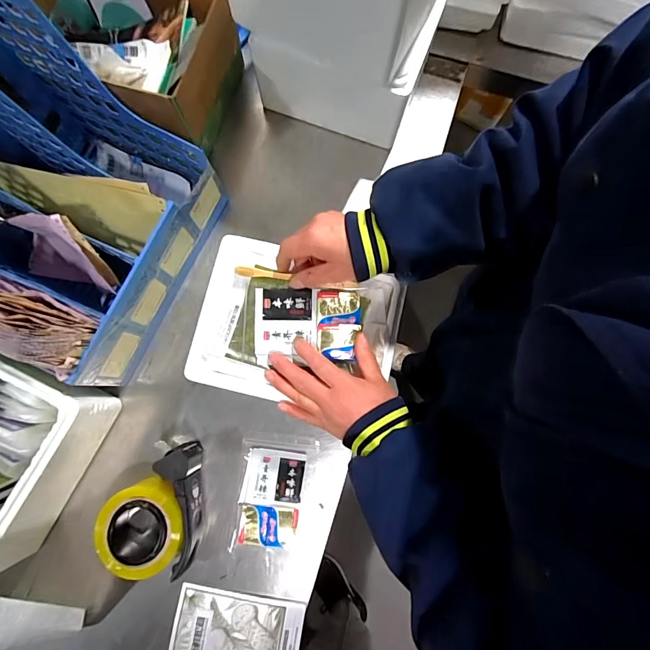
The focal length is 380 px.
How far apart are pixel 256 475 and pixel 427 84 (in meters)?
0.664

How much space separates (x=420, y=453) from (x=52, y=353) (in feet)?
1.300

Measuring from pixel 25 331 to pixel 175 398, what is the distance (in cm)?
20.2

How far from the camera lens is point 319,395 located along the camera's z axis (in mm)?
404

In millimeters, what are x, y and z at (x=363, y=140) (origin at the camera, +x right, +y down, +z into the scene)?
(61, -293, 614)

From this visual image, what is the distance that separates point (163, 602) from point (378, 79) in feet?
2.516

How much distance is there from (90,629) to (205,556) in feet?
0.569

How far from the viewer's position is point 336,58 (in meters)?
0.491

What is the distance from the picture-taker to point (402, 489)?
335 mm

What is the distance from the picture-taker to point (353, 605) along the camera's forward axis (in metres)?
1.107

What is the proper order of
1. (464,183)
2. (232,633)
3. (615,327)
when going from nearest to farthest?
(615,327), (464,183), (232,633)

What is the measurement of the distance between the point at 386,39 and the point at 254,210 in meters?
0.276

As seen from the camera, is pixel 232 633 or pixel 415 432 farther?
pixel 232 633

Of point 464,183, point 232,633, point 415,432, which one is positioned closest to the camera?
point 464,183

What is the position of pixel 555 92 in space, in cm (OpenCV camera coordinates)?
(19.1, -19.3, 32.5)

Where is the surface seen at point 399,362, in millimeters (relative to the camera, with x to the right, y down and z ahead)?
(237, 121, 1242)

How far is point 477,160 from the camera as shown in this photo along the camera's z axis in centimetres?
33.8

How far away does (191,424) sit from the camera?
54.5 centimetres

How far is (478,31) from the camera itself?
637mm

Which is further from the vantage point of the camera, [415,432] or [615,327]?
[415,432]

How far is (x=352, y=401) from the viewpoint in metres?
0.391

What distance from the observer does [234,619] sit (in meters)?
0.501
